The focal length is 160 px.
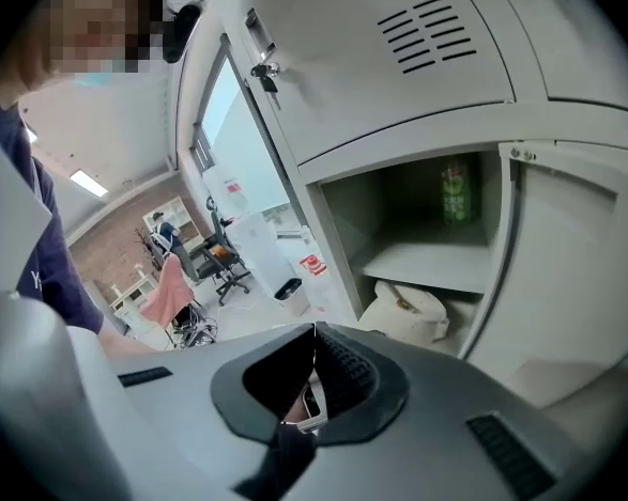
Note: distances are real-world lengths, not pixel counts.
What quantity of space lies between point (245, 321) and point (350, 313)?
143.8 centimetres

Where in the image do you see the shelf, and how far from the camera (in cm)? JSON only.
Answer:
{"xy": [433, 262], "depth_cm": 26.6}

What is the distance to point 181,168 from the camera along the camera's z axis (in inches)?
106.32

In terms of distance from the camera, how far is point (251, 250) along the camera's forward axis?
4.113ft

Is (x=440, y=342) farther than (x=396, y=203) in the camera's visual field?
No

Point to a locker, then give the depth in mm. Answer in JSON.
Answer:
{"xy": [422, 140], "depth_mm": 109}

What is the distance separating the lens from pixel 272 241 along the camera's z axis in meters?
1.358

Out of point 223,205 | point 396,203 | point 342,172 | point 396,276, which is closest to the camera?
point 342,172

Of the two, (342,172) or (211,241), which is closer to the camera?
(342,172)

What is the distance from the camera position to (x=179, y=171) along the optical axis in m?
2.922

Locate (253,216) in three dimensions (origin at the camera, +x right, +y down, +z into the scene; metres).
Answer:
(-0.490, -0.273, 1.231)

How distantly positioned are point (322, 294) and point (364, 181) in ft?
2.153

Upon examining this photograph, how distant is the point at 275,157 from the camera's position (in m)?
1.179

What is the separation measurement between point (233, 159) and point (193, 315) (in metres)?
2.025

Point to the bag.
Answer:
[404,309]

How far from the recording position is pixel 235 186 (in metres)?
1.131

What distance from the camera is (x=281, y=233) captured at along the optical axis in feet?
6.509

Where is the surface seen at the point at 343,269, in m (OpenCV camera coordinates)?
(0.060, 0.039, 0.321)

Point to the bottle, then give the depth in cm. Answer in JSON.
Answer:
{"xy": [460, 190], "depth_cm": 26.0}

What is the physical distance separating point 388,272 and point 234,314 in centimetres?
176.7

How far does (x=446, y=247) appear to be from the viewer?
279 mm
